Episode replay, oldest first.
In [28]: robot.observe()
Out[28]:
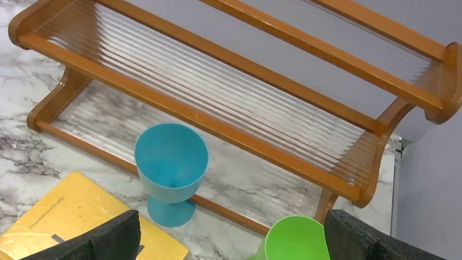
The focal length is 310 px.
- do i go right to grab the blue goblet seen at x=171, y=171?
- No
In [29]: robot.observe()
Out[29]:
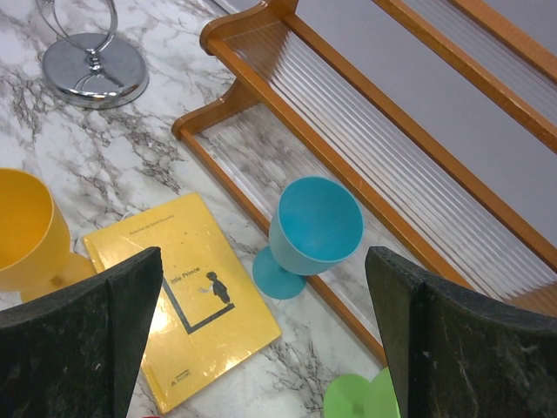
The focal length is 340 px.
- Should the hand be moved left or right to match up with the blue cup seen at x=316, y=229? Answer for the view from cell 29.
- Right
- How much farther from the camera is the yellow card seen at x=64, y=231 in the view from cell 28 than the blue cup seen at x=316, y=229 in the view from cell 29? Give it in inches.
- 2.3 in
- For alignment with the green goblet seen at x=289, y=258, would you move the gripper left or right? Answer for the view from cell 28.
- Right
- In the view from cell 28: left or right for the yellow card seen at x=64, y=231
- Left
